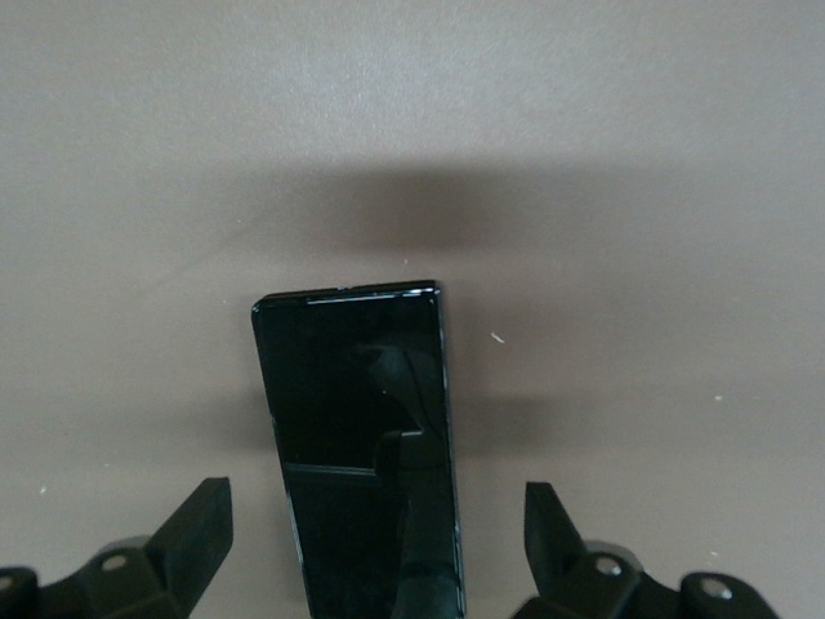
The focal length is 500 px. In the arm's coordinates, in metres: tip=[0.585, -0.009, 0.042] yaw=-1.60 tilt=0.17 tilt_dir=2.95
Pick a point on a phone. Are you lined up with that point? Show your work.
Phone: pixel (361, 439)
Where the gripper would land: (390, 437)
Gap right in the picture: about -0.012 m
Gap up in the picture: about -0.001 m
Picture right, in the arm's axes = (cos(yaw), sin(yaw)) = (cos(-1.60), sin(-1.60)) = (-0.029, -1.000)
Picture up, in the arm's axes = (-sin(yaw), cos(yaw)) = (1.000, -0.029)
Move = gap right * picture right + gap up * picture up = -0.012 * (-0.029, -1.000) + (-0.001) * (1.000, -0.029) = (-0.001, 0.012) m
New position = tip + move = (0.585, -0.009) + (-0.001, 0.012) = (0.584, 0.003) m
Distance to move = sqrt((-0.001)^2 + 0.012^2) = 0.012 m
Lined up (within 0.02 m)? 0.012 < 0.02, so yes
